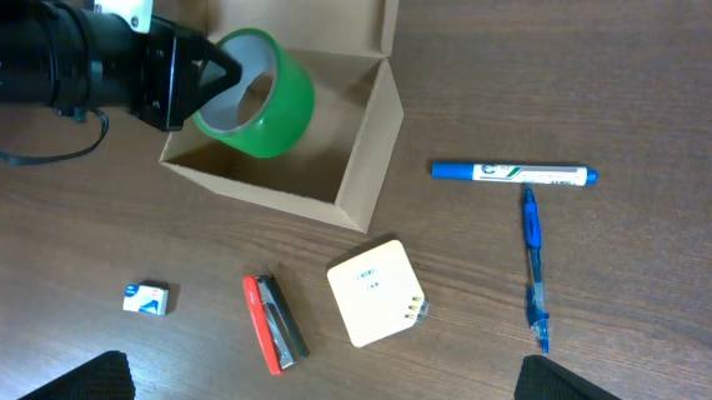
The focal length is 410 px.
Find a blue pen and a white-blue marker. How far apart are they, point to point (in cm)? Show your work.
Blue pen: pixel (536, 313), depth ≈ 34.2 cm
White-blue marker: pixel (577, 175), depth ≈ 34.8 cm
Gap in the image plane ≈ 12.4 cm
Depth gap = 34.8 − 34.2 = 0.6 cm
Distance = √(gap in the image plane² + depth gap²) = √(12.4² + 0.6²) = 12.4 cm
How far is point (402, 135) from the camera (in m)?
0.425
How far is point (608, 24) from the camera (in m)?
0.381
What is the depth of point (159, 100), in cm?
26.3
